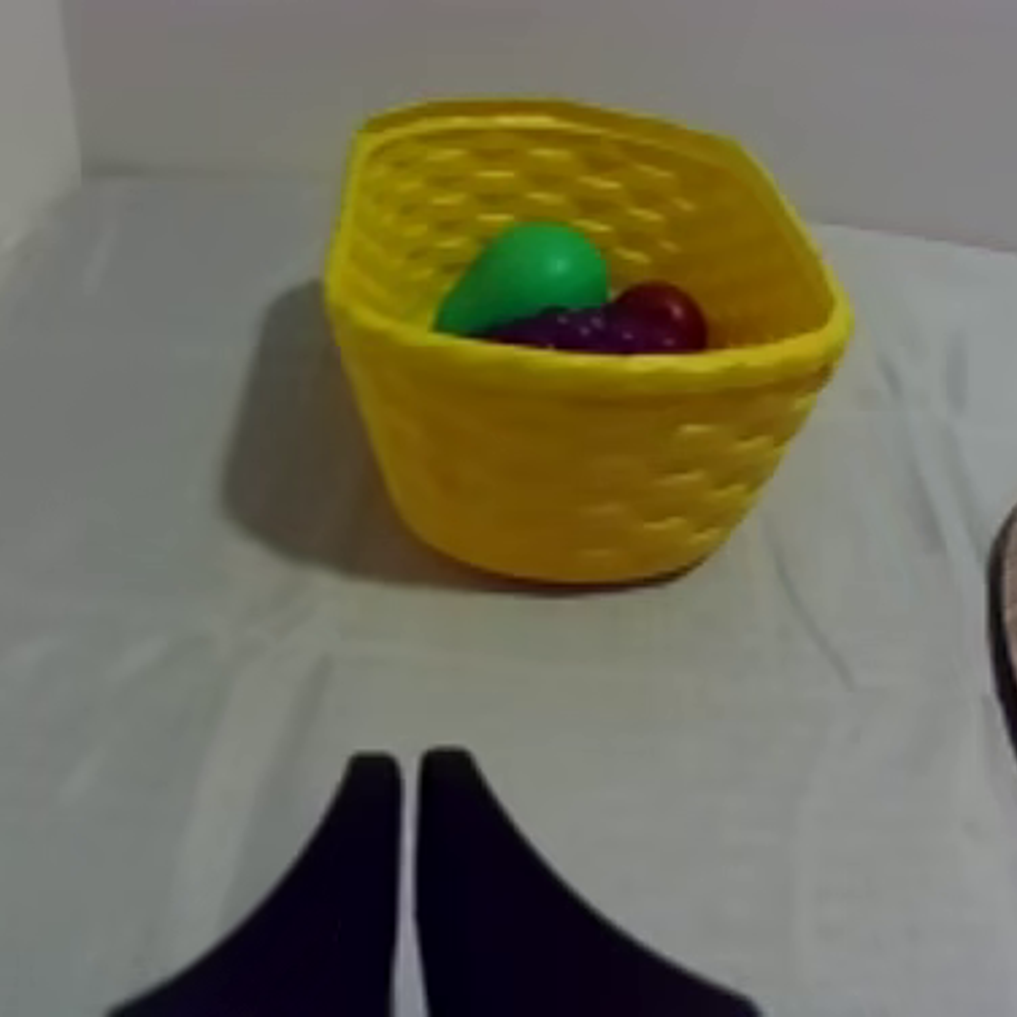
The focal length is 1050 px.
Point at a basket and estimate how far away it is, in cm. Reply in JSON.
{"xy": [585, 407], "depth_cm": 31.9}
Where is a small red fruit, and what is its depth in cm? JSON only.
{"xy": [664, 317], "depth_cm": 44.8}
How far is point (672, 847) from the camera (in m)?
0.308
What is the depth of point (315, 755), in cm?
34.1
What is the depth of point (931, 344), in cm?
51.5
